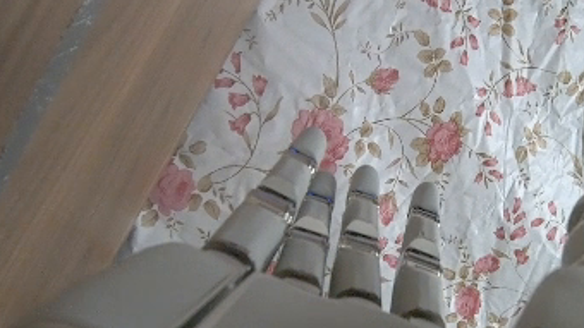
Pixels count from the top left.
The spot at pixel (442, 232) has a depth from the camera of 53.8 centimetres.
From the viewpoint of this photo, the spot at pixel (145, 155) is 46.2 centimetres away.
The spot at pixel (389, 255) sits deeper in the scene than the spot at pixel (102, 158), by 15.4 centimetres.
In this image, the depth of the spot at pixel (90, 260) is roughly 47.3 centimetres.
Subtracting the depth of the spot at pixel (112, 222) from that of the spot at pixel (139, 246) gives 7.5 centimetres.
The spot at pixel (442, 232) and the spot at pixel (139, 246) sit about 41.1 centimetres from each other.
